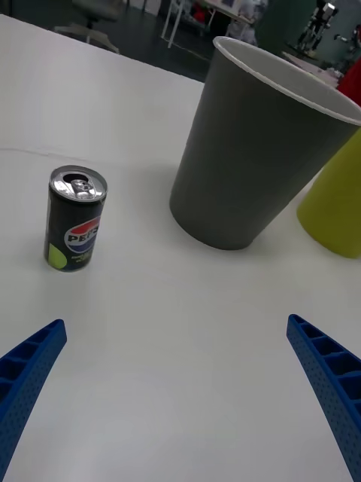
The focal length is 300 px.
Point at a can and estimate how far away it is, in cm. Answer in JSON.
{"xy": [75, 203], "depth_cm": 26.0}
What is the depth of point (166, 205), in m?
0.47
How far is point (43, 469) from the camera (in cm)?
21.1
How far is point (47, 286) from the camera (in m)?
0.31
